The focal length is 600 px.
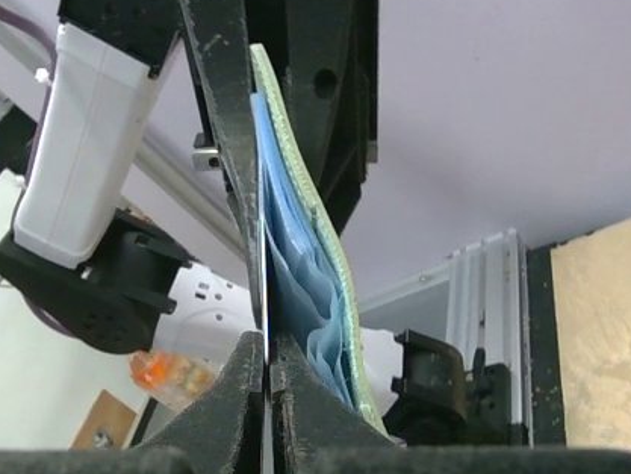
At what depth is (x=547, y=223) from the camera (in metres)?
0.719

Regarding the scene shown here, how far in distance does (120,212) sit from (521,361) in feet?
1.370

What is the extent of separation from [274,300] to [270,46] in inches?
3.84

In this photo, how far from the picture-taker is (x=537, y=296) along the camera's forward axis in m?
0.659

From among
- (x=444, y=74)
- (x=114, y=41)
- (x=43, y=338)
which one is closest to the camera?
(x=114, y=41)

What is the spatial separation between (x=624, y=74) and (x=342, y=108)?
0.469 meters

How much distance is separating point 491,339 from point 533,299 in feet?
0.211

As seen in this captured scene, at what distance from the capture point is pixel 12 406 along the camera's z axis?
8.038ft

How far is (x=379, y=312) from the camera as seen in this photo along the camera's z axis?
0.832 meters

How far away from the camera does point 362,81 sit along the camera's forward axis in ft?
0.741

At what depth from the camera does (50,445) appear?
98.22 inches

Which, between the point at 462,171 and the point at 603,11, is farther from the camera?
the point at 462,171

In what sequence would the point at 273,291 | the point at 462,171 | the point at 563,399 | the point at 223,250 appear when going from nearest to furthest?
the point at 273,291
the point at 563,399
the point at 462,171
the point at 223,250

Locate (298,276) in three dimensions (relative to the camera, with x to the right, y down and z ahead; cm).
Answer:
(-0.4, 1.0, 14.4)

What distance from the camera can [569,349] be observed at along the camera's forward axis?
1.914ft

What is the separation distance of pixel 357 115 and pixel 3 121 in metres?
1.077

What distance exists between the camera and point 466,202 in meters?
0.726

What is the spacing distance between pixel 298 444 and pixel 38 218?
362mm

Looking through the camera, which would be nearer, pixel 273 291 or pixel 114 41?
pixel 273 291

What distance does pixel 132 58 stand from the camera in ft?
0.990

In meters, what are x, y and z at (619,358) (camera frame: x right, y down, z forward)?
(0.271, 0.108, 0.541)

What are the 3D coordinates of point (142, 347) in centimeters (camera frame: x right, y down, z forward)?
(-13.1, 8.4, 44.0)

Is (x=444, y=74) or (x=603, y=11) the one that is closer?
(x=603, y=11)
